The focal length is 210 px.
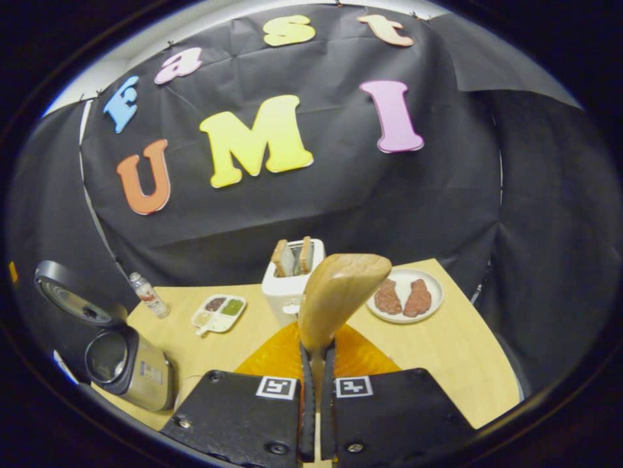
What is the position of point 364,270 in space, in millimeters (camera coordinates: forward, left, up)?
(83, -22, -17)

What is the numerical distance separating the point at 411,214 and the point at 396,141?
0.29 m

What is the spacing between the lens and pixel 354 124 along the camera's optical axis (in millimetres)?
579

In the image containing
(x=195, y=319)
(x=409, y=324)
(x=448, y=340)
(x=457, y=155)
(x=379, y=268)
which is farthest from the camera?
(x=457, y=155)

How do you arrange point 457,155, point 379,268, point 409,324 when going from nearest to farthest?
point 379,268 < point 409,324 < point 457,155

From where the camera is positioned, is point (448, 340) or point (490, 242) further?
point (490, 242)

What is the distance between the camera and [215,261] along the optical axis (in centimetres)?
74.1

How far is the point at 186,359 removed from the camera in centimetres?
36.6

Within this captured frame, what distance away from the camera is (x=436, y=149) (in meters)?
0.59

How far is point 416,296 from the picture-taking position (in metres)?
0.44

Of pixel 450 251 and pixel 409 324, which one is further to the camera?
pixel 450 251

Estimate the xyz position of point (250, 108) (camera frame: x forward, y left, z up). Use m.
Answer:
(0.568, 0.207, 0.486)

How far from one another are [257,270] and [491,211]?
39.49 inches

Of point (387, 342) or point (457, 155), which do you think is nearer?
point (387, 342)

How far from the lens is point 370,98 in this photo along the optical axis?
0.54 meters

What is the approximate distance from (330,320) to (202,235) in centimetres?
73.8

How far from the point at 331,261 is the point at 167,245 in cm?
86.0

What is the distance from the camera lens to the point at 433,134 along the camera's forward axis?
0.57 m

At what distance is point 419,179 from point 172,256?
1.01 metres

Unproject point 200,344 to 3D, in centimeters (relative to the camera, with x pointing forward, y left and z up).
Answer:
(41.9, 29.5, -32.8)

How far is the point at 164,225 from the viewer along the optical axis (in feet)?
2.23

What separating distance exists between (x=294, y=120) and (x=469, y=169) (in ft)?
2.20

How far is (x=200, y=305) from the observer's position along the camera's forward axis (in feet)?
1.91
